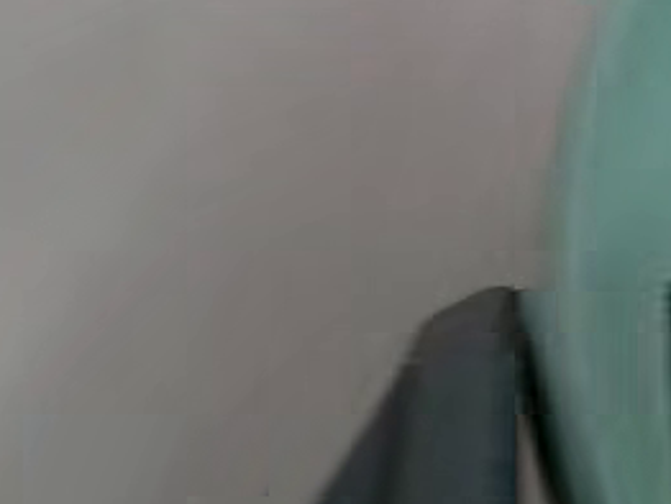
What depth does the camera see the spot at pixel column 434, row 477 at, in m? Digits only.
0.069
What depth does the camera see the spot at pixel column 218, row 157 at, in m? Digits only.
0.136
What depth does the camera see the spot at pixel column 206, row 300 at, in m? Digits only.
0.131
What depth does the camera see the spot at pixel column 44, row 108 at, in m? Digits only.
0.135
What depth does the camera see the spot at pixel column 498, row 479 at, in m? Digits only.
0.068
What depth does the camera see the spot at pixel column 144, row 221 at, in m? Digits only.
0.133
